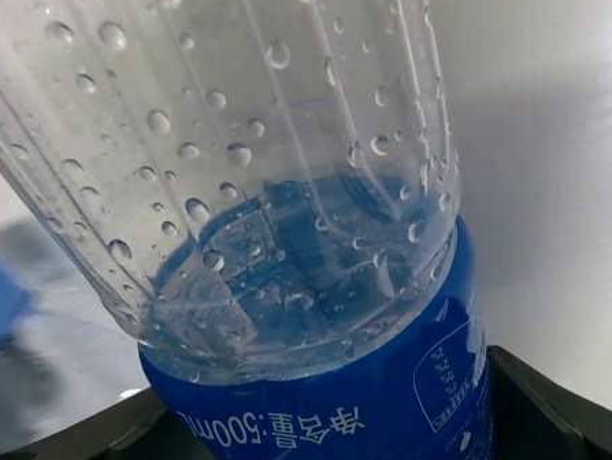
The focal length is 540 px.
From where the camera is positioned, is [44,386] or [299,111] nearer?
[299,111]

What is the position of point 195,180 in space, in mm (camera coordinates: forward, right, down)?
(68, -13, -6)

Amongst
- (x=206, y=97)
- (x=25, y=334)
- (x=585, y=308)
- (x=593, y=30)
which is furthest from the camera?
(x=25, y=334)

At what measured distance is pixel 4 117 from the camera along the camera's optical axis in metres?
0.067

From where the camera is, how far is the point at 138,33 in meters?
0.060

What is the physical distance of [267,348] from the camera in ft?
0.250

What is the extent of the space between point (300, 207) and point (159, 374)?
1.43 inches

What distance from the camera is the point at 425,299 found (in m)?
0.076

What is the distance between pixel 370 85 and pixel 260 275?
0.028 m

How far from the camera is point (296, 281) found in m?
0.073

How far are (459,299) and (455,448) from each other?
3.0 cm

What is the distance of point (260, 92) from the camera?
0.063 meters

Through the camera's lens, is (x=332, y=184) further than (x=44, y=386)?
No

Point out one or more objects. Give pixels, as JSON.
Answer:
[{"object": "clear bottle", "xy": [329, 392]}]

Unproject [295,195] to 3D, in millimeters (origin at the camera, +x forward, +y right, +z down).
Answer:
(69, -1, -4)

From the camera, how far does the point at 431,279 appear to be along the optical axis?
7.7 cm

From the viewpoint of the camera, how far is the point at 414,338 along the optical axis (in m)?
0.077

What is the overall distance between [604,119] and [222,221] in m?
0.087
